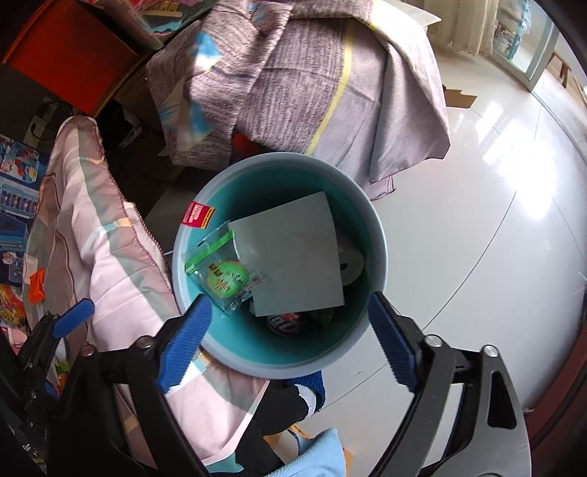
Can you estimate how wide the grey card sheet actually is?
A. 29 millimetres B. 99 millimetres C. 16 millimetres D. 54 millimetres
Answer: B.
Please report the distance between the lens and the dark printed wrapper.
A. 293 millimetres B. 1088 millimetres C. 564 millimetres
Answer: A.
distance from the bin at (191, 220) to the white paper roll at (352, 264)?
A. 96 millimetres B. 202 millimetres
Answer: B.
